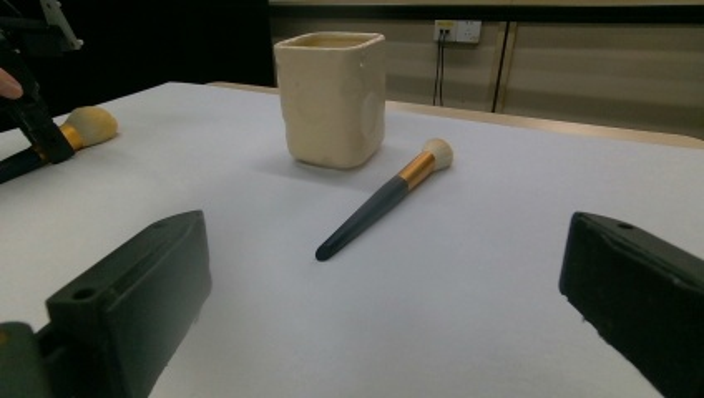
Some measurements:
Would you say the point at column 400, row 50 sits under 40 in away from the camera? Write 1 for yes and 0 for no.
0
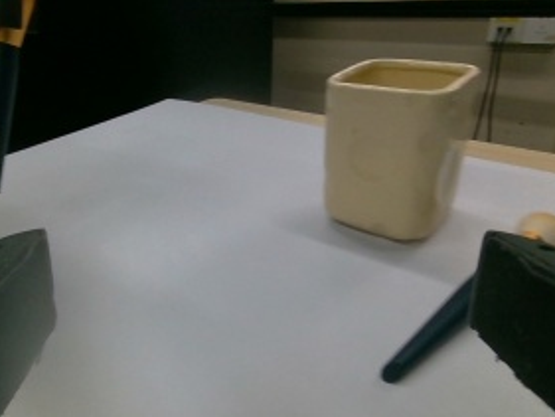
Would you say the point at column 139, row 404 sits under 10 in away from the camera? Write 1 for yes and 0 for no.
1
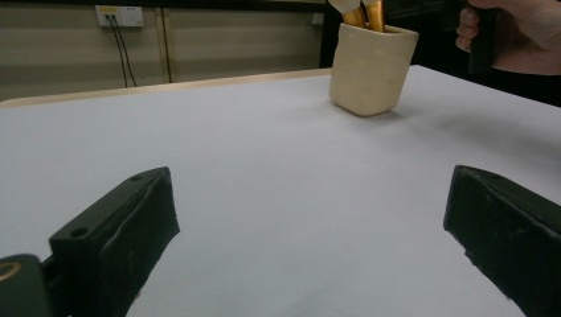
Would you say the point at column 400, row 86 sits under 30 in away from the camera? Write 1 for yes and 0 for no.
1
